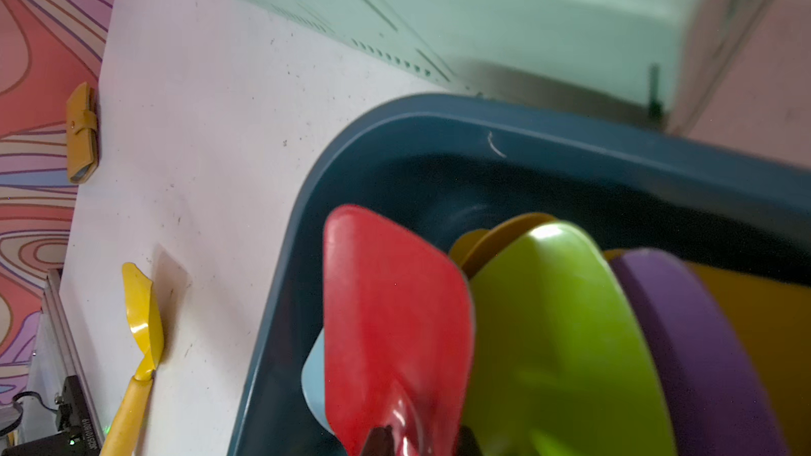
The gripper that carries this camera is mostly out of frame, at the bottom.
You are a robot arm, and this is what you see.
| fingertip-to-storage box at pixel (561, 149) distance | 8.0 centimeters |
